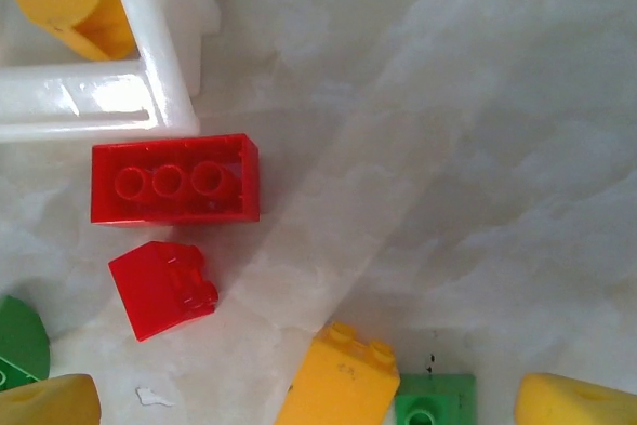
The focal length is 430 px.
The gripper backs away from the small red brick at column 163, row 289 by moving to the right.
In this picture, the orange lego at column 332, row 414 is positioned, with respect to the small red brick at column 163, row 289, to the right.
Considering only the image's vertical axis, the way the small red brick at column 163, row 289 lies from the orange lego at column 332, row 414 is up.
